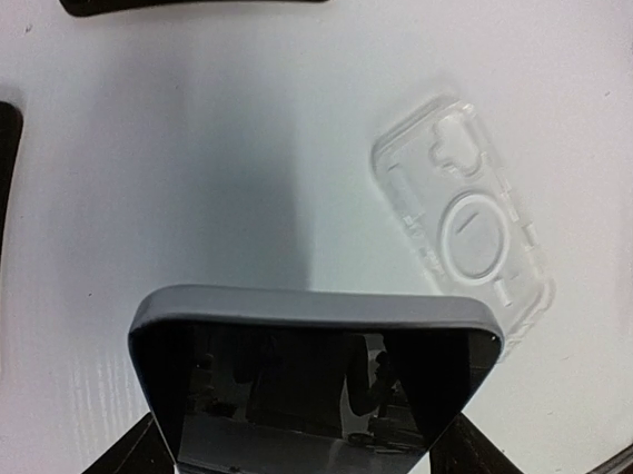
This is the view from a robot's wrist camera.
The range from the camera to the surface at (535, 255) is 9.0 in.
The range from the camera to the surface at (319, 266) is 7.3 in.
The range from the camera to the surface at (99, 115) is 6.0 in.
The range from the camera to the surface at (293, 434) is 2.8 in.
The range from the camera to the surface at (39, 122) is 5.7 in.
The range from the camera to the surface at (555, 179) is 9.2 in.
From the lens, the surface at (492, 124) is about 8.5 in away.
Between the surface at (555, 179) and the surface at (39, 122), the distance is 12.6 in.
